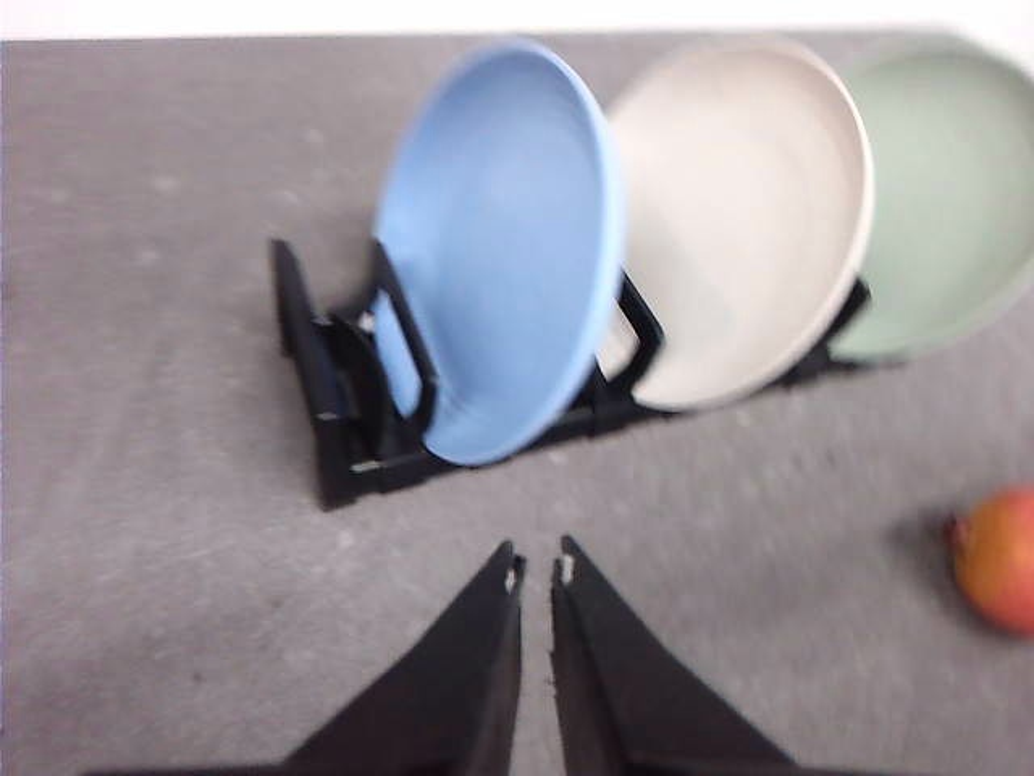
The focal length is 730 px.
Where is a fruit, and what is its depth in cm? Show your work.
Position in the image: (992, 540)
Opposite edges: (991, 498), (991, 619)
Size in pixels = 619 - 498 = 121 px
Physical size ≈ 6.2 cm
Distance from the camera = focal length · physical size / size in pixels = 730 · 6.2 / 121 = 37.4 cm
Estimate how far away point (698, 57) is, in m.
0.417
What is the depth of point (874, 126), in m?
0.491
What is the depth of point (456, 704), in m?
0.078
